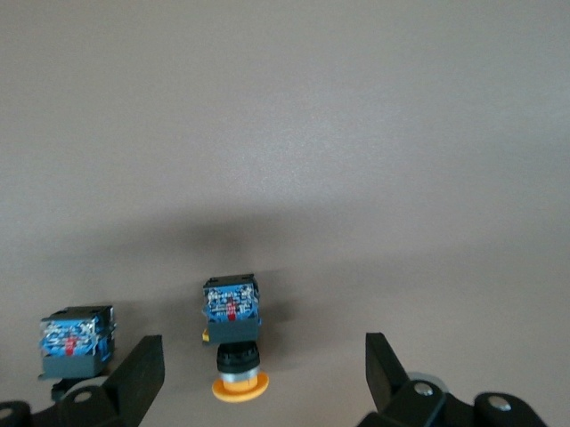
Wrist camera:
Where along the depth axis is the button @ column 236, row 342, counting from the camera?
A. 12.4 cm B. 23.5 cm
B.
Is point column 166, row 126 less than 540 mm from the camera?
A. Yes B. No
A.
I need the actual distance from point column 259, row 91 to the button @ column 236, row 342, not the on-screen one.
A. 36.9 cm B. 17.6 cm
B.
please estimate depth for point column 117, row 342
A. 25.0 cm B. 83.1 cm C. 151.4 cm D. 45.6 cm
A.
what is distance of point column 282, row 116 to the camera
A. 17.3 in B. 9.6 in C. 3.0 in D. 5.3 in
B.
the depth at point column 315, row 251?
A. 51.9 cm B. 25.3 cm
B.
